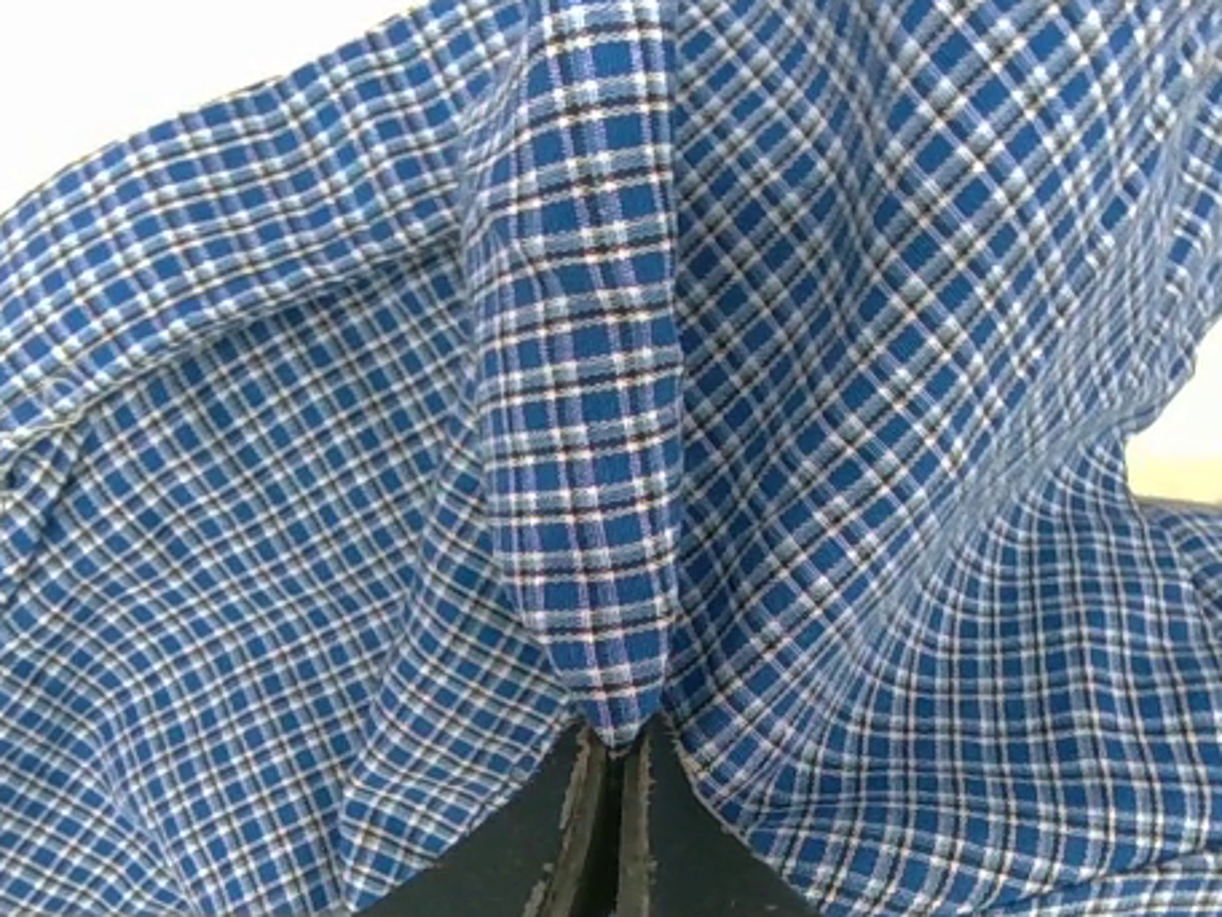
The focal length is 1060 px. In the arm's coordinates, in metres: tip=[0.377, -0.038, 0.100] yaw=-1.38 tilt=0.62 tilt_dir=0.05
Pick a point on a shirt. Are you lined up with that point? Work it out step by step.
Shirt: at (596, 441)
Where the gripper would land if lowered straight down: (614, 593)
Gap right in the picture ≈ -0.004 m
Gap up in the picture ≈ 0.043 m
Picture right, in the arm's axes = (cos(yaw), sin(yaw)) = (cos(-1.38), sin(-1.38)) = (0.190, -0.982)
Picture up, in the arm's axes = (-sin(yaw), cos(yaw)) = (0.982, 0.190)
Move = gap right × picture right + gap up × picture up = -0.004 × (0.190, -0.982) + 0.043 × (0.982, 0.190) = (0.041, 0.012) m
New position = tip + move = (0.377, -0.038) + (0.041, 0.012) = (0.418, -0.026) m
Distance to move = √(0.041² + 0.012²) = 0.043 m
Lined up (within 0.02 m)? 0.043 ≥ 0.02, so no
